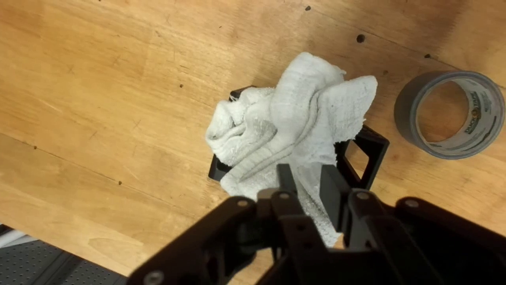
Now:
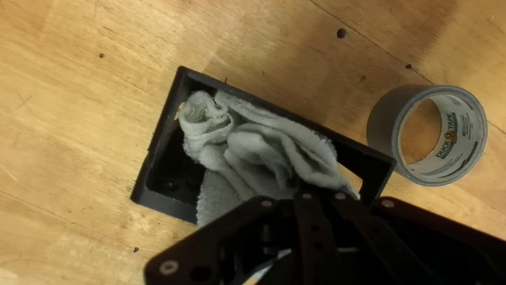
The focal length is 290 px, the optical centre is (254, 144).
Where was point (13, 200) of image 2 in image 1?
[136, 191]
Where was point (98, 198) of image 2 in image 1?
[188, 187]
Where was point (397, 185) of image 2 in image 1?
[430, 161]
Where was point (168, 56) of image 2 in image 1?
[226, 79]
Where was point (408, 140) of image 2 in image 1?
[436, 120]
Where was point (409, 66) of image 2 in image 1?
[428, 55]
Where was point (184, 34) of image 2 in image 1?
[235, 61]
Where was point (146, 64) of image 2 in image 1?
[211, 87]
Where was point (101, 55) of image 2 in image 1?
[181, 85]
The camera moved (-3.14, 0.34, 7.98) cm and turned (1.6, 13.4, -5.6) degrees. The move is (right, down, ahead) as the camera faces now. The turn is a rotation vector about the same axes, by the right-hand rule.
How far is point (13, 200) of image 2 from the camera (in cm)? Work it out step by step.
Same point in image 1: (136, 191)
Lens distortion: small
With the camera's turn undone = (136, 191) rotated by (-1.6, -13.4, 5.6) degrees = (41, 189)
Parallax in x = 41 − 13 = 28 px
Pixels from centre = 41 − 254 = -213 px
Depth = (focal length × move right − pixels from centre × move ahead) / parallax = (290 × (-3.14) − (-213) × 7.98) / 28 = (-910.6 − (-1699.74)) / 28 = 789.14 / 28 = 28.2 cm
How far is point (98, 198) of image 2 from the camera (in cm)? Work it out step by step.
Same point in image 1: (188, 187)
Lens distortion: small
With the camera's turn undone = (188, 187) rotated by (-1.6, -13.4, 5.6) degrees = (106, 189)
Parallax in y = 189 − 198 = -9 px, too small to triangulate
Estimated depth ≈ 29.4 cm
